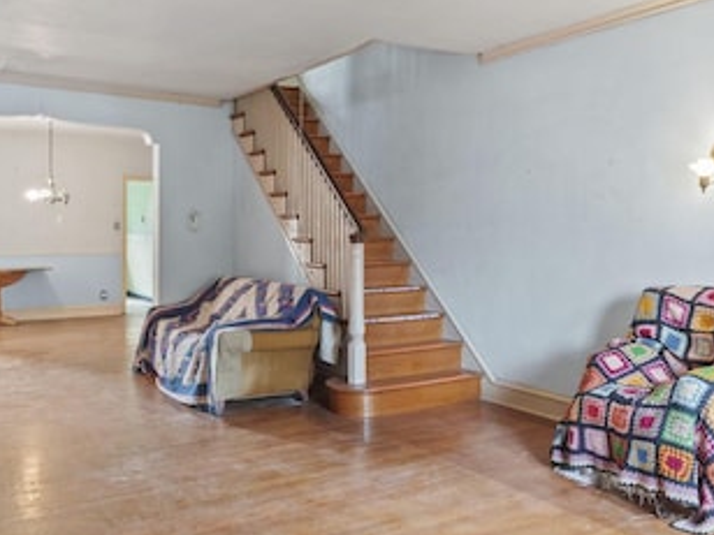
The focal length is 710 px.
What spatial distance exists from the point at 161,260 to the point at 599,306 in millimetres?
4112

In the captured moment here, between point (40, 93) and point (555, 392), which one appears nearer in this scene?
point (555, 392)

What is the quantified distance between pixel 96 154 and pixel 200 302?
16.7 ft

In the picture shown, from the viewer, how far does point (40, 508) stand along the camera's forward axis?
3.21 metres

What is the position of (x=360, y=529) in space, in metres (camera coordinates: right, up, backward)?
(0.01, -1.12, -3.06)

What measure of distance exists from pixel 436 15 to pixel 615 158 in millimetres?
1415

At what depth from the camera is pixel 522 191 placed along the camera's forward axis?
5046 millimetres

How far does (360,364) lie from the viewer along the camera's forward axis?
5.10m

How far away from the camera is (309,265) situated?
19.2 feet

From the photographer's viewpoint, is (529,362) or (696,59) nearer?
(696,59)

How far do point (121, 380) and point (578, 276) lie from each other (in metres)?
3.74

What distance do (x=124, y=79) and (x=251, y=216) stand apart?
174 cm

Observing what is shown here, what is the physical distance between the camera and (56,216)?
10.0m

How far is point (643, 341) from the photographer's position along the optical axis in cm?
391

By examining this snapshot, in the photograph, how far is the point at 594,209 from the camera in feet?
15.0

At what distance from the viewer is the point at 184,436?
172 inches

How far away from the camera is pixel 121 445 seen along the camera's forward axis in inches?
164

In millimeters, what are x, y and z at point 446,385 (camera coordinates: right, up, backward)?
(653, -873, -5306)

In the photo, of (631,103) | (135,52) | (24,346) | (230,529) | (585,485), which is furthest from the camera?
(24,346)

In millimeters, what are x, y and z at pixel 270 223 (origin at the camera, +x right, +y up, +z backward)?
(-825, 417, -6623)

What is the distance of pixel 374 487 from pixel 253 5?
278 cm

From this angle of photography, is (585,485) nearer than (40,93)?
Yes

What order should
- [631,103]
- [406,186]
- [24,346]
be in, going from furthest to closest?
[24,346]
[406,186]
[631,103]
